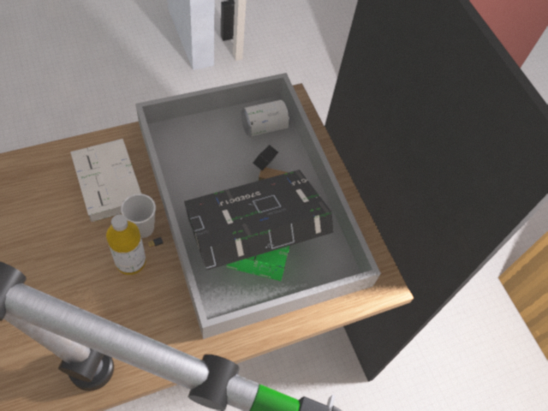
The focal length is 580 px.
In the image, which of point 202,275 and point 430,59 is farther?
point 202,275

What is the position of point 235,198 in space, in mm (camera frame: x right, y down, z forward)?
(-86, -16, 1295)

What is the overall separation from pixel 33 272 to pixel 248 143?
0.597 m

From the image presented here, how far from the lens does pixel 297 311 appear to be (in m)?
1.292

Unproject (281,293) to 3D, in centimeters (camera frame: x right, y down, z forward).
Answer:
(1.6, 19.6, 130.6)

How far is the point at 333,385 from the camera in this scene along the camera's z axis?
84.22 inches

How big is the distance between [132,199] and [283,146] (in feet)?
1.385

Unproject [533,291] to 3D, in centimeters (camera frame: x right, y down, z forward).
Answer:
(98.6, 32.7, 222.6)

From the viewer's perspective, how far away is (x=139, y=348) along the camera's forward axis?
3.039 ft

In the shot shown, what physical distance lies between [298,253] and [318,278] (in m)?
0.078

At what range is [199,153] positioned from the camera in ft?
4.839

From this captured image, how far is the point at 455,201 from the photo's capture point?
127.9cm

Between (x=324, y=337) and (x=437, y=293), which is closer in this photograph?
(x=437, y=293)

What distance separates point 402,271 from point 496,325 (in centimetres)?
91.0

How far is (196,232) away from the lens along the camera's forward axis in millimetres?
1204

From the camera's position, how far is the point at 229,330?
125.6cm

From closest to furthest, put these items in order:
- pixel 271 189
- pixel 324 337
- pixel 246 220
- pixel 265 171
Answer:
pixel 246 220 < pixel 271 189 < pixel 265 171 < pixel 324 337

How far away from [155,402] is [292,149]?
1.102 meters

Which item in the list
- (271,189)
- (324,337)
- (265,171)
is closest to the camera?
(271,189)

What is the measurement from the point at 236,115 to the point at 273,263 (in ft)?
1.553

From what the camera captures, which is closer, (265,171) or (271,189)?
(271,189)

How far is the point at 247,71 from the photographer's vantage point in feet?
9.408

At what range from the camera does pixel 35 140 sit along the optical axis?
2.555 metres
